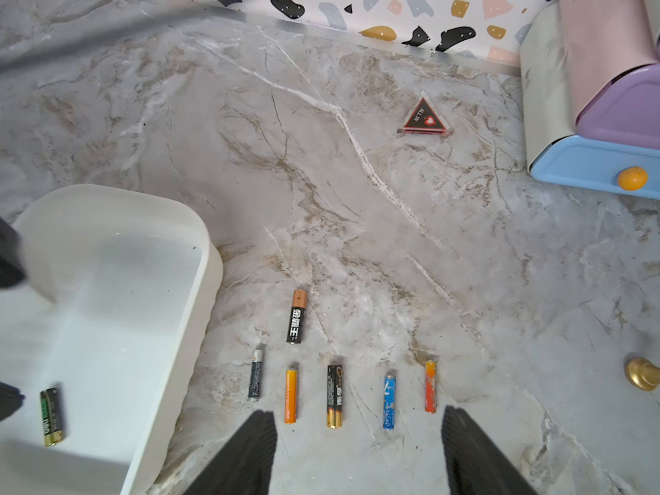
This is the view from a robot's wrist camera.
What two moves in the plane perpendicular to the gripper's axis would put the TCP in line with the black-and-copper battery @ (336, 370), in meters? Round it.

Left 0.02 m and down 0.12 m

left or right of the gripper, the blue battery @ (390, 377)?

Right

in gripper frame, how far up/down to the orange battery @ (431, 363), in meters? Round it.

Down 0.12 m

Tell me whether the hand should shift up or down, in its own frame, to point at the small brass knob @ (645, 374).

Down

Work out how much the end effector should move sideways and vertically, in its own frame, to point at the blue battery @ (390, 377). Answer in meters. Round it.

Right 0.03 m and down 0.13 m

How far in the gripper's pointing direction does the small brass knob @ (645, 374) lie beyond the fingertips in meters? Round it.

0.15 m

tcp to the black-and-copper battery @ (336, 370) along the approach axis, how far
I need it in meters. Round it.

0.14 m

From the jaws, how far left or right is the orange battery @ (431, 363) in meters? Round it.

Right 0.07 m

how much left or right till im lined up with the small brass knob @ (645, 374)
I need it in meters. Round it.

Right 0.27 m

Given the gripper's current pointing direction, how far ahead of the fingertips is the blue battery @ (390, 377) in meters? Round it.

0.14 m

